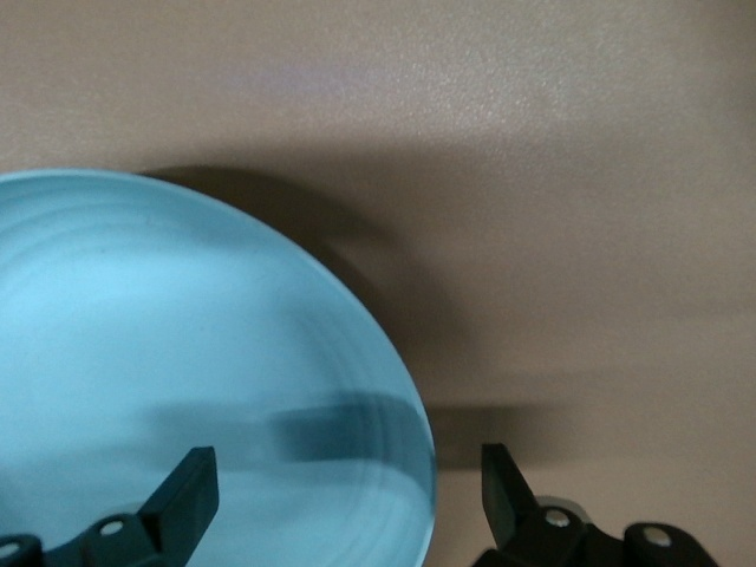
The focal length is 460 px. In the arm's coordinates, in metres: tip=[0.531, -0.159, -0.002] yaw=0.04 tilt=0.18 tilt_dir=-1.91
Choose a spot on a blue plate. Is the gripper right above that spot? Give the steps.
Blue plate: pixel (169, 327)
Spot straight below the gripper: (350, 451)
Offset right in the picture ≈ -0.059 m
Offset up in the picture ≈ 0.047 m
Picture right, in the arm's axes = (cos(yaw), sin(yaw)) = (cos(0.04), sin(0.04)) = (0.999, 0.040)
Picture up, in the arm's axes = (-sin(yaw), cos(yaw)) = (-0.040, 0.999)
Move = offset right × picture right + offset up × picture up = -0.059 × (0.999, 0.040) + 0.047 × (-0.040, 0.999) = (-0.061, 0.045) m
Target = tip + move = (0.531, -0.159) + (-0.061, 0.045) = (0.470, -0.114) m
Length of the move = √((-0.061)² + 0.045²) = 0.076 m
Lined up (within 0.02 m)? 0.076 ≥ 0.02, so no
